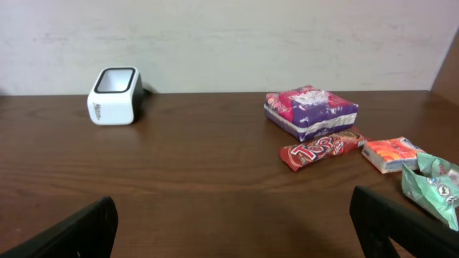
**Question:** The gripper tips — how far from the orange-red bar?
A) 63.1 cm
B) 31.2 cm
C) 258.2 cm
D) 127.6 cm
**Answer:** B) 31.2 cm

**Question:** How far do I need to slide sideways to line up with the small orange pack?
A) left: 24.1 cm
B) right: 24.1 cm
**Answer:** B) right: 24.1 cm

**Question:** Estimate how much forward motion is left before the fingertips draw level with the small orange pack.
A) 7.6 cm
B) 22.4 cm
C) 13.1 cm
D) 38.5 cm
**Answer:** B) 22.4 cm

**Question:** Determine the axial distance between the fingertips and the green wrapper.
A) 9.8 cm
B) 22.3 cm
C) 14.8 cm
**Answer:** C) 14.8 cm

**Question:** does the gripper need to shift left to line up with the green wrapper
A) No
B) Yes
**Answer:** A) No

